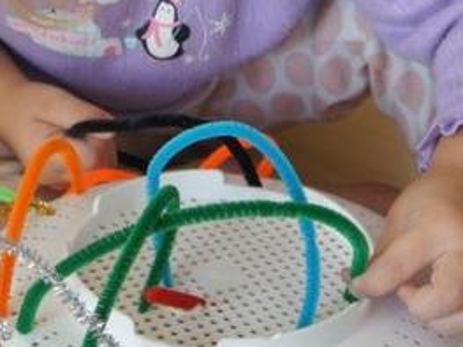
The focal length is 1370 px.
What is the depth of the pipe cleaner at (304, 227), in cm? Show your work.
Edge pixels: (153, 155), (320, 298)
True size: about 10.7 cm
Apparent size = sqrt((320 - 153)^2 + (298 - 155)^2) = 220 px
Depth = focal length * true size / apparent size = 1370 * 10.7 / 220 = 66.6 cm
